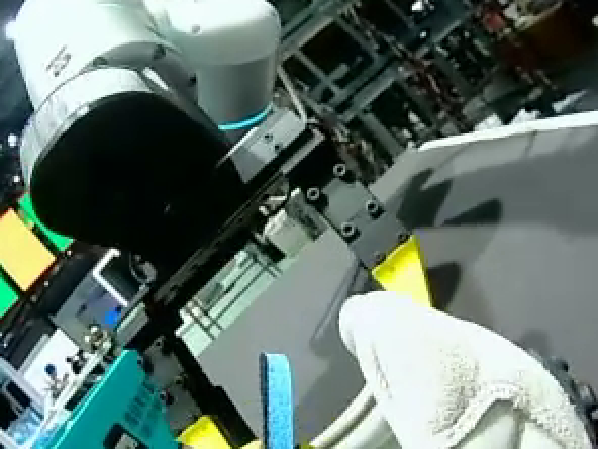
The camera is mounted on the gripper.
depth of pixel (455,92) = 2.38 m
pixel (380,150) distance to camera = 2.38 m
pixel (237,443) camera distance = 0.16 m
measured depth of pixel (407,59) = 2.21 m
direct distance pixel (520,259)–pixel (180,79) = 0.26 m
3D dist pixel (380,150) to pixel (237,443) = 2.34 m
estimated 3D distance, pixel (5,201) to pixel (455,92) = 5.96 m
